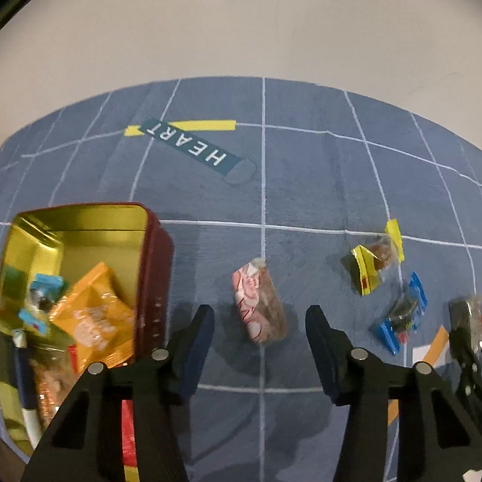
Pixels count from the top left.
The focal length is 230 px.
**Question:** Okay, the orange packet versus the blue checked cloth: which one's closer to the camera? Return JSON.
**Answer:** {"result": "orange packet"}

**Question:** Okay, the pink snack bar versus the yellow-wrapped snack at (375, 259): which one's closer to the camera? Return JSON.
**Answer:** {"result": "pink snack bar"}

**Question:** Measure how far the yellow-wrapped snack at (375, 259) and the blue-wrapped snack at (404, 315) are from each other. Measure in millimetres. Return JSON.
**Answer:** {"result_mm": 50}

